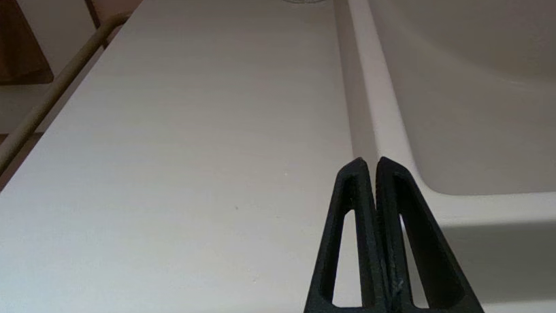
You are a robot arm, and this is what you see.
What distance is the counter located at x=169, y=145 from the camera at? Reply in plain English. Answer: About 314 mm.
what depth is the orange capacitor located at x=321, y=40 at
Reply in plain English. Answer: This photo doesn't show any orange capacitor.
Is it the spot at x=84, y=8 or the spot at x=452, y=3 that's farther from the camera? Reply in plain English. Answer: My answer is the spot at x=84, y=8.
Next, the distance between the spot at x=284, y=135 and the spot at x=126, y=200. Reply in plain English. Answer: Looks like 110 mm.
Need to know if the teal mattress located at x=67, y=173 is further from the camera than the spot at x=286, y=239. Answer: I don't see a teal mattress.
